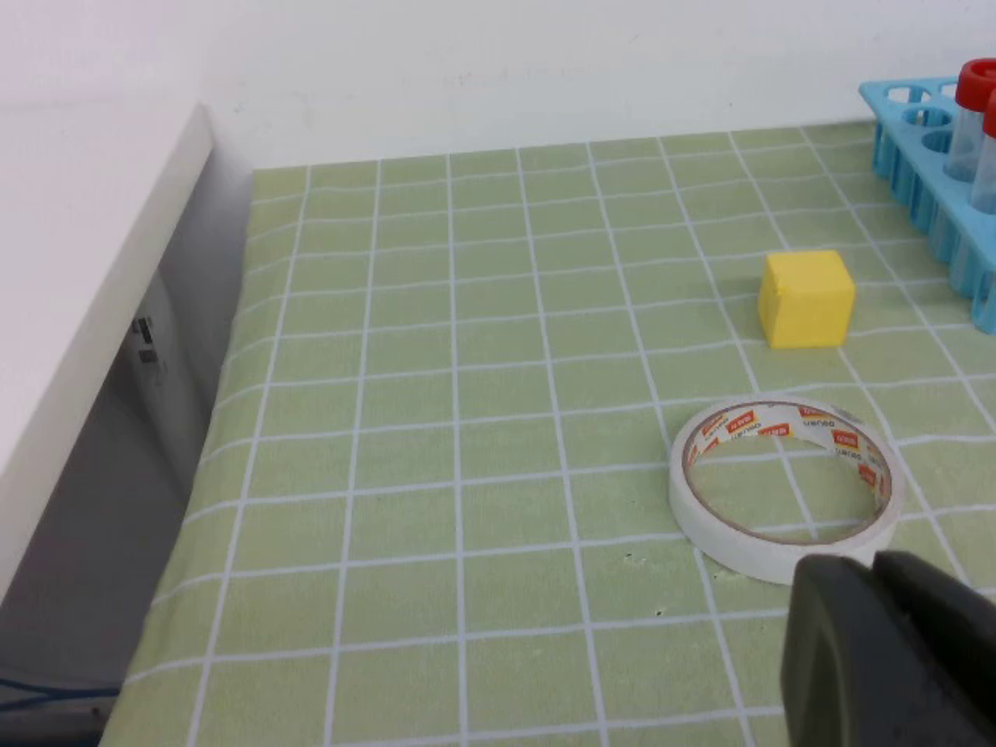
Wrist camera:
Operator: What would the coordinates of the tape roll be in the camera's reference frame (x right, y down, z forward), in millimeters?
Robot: (108, 71, 385)
